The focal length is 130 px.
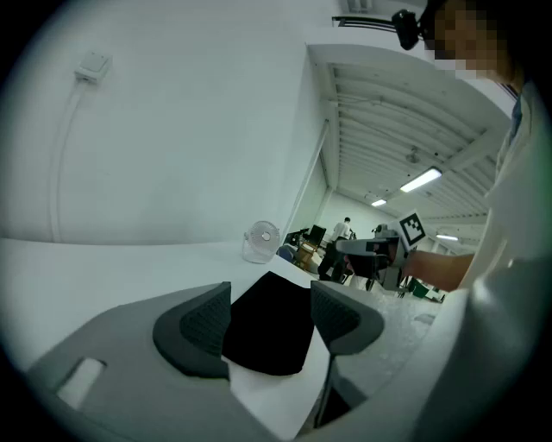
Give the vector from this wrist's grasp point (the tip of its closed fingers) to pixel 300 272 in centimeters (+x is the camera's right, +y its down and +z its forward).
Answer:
(12.5, 20.6, 49.4)

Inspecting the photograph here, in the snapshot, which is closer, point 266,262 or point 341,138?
point 266,262

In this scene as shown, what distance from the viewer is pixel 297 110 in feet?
3.06

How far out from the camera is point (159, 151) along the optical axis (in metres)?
0.34

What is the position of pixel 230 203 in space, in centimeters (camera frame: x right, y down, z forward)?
(-25.5, -9.7, 75.6)

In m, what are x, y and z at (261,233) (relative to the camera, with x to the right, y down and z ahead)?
(-0.048, 0.059, 0.538)

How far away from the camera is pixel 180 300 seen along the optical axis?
0.05 metres

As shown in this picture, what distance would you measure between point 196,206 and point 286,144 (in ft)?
2.93

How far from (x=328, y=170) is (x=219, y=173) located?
3.59m

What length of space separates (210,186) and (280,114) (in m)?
0.73

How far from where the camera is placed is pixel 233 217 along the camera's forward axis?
2.695 ft

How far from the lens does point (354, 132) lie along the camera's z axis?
6.003 ft

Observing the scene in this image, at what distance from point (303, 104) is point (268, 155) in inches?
27.14

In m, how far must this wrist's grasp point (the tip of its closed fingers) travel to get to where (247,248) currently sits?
0.45

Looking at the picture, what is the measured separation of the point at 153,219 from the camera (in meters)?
0.40

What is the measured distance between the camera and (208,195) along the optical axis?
60.0 centimetres

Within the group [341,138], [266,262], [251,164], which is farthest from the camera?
[341,138]

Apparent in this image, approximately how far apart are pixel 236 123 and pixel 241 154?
0.17 meters

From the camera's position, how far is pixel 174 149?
15.02 inches

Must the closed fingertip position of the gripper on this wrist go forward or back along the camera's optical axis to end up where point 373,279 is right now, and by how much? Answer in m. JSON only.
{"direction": "forward", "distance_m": 0.113}

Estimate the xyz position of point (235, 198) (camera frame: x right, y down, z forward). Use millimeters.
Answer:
(-234, -130, 772)

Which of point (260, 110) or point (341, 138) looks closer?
point (260, 110)

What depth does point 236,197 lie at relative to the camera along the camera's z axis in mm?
784

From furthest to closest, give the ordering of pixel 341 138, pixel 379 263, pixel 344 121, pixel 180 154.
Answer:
1. pixel 341 138
2. pixel 344 121
3. pixel 180 154
4. pixel 379 263

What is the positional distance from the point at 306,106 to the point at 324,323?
5.090ft

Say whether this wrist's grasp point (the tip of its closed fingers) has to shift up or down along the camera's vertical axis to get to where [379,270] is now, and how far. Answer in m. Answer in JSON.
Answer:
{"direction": "down", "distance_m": 0.051}

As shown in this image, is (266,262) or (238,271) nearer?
(238,271)
